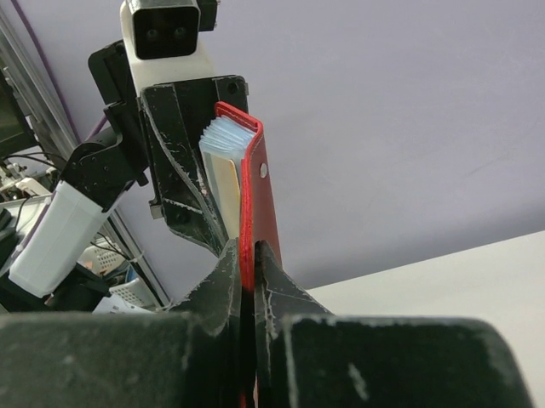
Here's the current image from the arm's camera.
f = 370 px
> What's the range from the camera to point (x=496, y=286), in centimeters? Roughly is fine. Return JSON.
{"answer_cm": 63}
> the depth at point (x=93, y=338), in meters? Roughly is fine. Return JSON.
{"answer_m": 0.03}
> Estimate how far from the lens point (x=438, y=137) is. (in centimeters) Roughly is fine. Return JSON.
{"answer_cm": 67}
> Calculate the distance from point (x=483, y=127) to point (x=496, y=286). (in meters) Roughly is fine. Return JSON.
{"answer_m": 0.27}
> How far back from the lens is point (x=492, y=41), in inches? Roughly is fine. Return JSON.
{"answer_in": 23}
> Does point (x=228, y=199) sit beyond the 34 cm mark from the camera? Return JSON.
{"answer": false}
